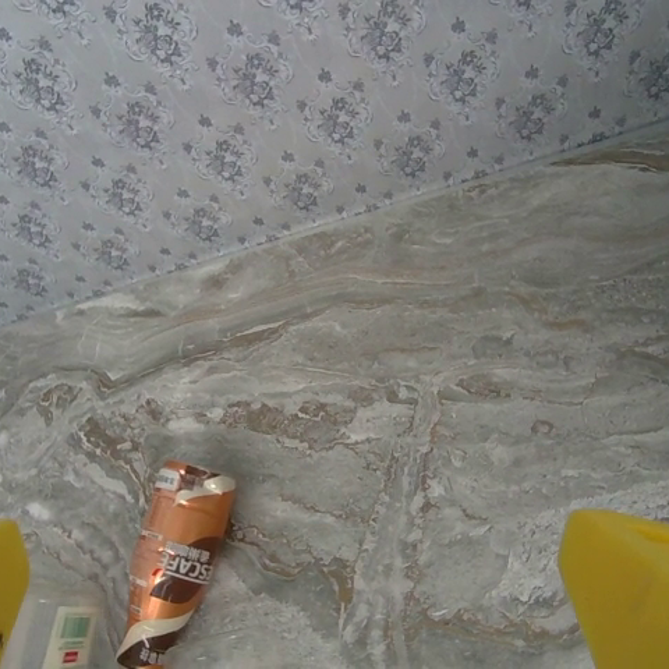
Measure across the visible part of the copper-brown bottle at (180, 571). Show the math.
Real size ≈ 5.5 cm
Endpoints: (133, 558), (209, 580)
Size in the image = sqrt((209 - 133)^2 + (580 - 558)^2) = 79 px
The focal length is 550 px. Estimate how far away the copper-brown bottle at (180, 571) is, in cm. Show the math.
Depth = focal length * real size / size in the image = 550 * 5.5 / 79 = 38.3 cm
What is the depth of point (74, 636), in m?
0.409
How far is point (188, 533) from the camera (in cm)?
37.1
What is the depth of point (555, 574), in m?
0.331
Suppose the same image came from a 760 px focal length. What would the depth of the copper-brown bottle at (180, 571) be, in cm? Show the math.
Depth = focal length * real size / size in the image = 760 * 5.5 / 79 = 52.9 cm
